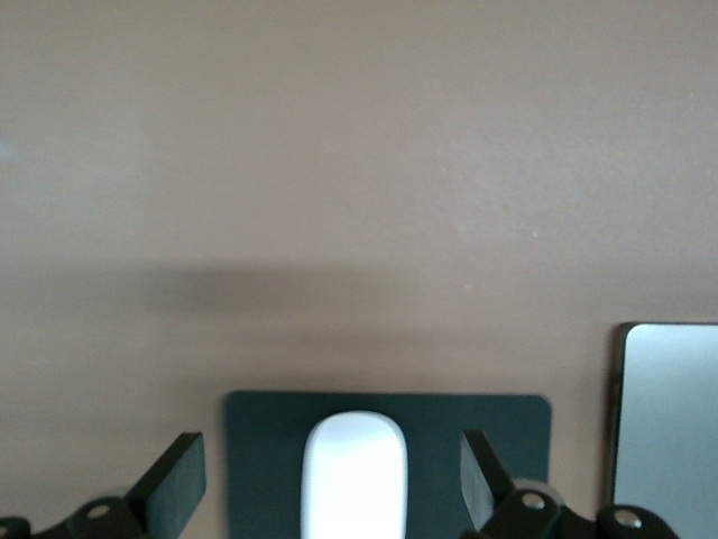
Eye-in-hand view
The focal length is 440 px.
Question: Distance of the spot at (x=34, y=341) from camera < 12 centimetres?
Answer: Nope.

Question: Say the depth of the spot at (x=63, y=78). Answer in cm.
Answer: 25.8 centimetres.

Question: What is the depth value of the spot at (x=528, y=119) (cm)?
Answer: 26.0 centimetres.

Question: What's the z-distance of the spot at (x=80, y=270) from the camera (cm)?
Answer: 27.0 centimetres.

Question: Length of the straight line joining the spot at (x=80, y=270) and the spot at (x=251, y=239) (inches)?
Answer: 4.3 inches.

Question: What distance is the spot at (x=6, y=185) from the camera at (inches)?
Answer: 10.4 inches.

